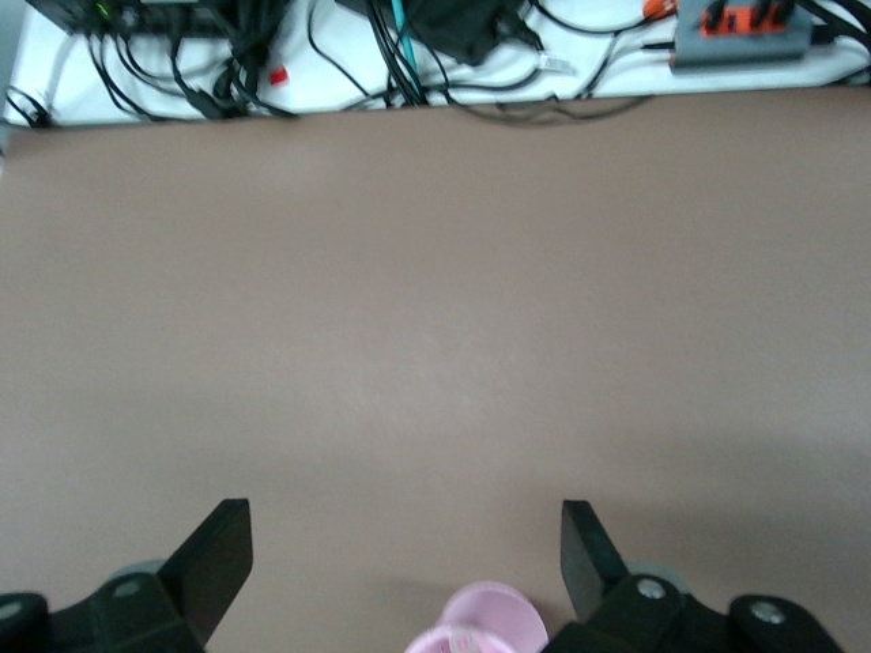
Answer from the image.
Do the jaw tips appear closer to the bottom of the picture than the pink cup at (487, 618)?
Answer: no
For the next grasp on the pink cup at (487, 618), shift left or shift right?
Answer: right
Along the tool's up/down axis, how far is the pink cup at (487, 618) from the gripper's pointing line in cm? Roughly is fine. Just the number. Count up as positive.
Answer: -13
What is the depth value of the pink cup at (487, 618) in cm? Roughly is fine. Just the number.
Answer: 33
